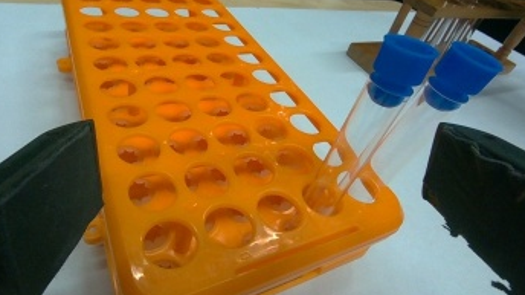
Measured from the camera, the orange perforated plastic rack at pixel 212,132 is 160 mm away.
The real width of the blue cap at pixel 406,55 is roughly 15 mm.
As the crow flies, the orange perforated plastic rack at pixel 212,132 to the blue cap at pixel 406,55 is 91 mm.
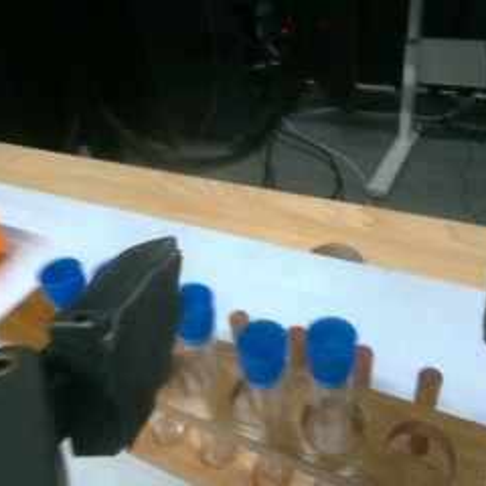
Measured from the camera, the test tube at pixel 333,337 is 138 mm away.
The real width of the test tube at pixel 333,337 is roughly 13 mm.
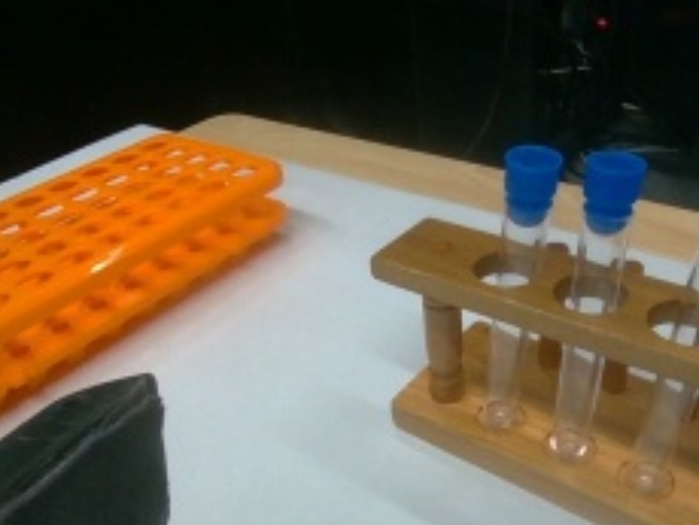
Measured from the camera, the orange rack at pixel 41,274 is 323 mm away.
